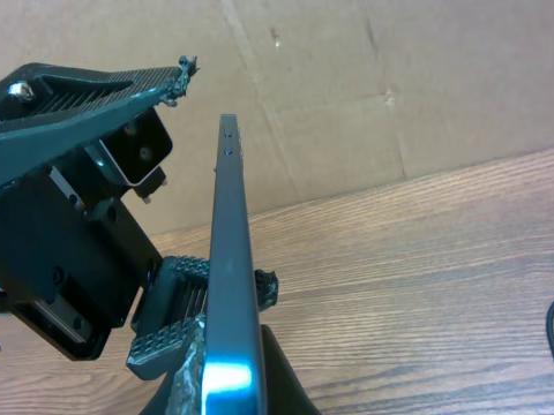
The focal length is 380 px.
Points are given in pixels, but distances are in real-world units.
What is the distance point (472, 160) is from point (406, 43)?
0.565 feet

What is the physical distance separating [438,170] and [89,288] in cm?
44.9

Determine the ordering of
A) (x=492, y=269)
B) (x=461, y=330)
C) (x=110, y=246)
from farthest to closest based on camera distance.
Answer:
(x=492, y=269) > (x=461, y=330) > (x=110, y=246)

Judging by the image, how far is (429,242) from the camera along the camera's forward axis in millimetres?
417

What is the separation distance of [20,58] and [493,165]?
62.4 centimetres

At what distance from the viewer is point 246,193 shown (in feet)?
1.84

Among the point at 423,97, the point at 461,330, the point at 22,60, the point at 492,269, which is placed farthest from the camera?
the point at 22,60

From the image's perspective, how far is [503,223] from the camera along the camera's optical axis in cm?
40.2

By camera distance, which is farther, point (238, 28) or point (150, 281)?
point (238, 28)

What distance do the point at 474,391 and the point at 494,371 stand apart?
0.87 inches

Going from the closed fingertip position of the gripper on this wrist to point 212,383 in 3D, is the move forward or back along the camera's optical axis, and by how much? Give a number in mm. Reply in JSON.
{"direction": "back", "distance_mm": 32}

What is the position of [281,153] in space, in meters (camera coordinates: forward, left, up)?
(0.513, -0.004, 0.073)

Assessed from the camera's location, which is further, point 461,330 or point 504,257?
point 504,257

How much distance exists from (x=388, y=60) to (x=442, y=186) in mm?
165

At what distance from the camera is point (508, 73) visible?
0.41 m

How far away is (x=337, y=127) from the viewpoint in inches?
18.82

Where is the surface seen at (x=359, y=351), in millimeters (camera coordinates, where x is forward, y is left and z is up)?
(351, -75, -132)

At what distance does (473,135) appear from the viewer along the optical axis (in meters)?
0.46

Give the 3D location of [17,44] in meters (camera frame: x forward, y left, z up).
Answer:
(0.462, 0.343, 0.217)

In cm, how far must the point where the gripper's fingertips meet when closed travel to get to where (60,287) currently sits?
10.0

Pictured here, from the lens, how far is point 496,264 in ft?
1.21

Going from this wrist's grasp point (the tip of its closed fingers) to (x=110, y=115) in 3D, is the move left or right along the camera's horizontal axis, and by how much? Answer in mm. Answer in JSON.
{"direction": "left", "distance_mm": 42}

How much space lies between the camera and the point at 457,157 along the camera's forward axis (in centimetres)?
48.2

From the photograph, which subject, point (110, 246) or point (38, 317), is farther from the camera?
point (110, 246)

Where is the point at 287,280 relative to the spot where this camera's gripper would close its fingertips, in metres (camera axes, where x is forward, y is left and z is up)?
(0.356, -0.021, -0.053)

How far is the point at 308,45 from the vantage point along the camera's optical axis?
1.379 feet

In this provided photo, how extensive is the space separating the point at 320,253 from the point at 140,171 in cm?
30.3
